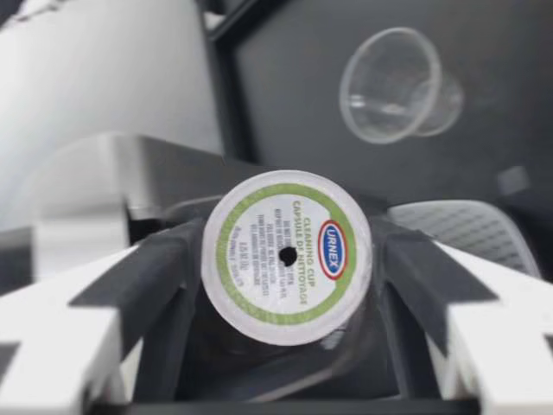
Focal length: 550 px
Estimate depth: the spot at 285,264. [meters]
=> ~0.130 meters
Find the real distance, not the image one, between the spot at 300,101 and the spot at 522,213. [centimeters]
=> ~27.2 centimeters
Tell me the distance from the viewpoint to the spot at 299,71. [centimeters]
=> ~60.1 centimeters
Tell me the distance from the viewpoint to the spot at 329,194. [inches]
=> ~5.3 inches
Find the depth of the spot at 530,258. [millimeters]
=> ~382 millimeters
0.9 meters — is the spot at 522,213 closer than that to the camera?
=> yes
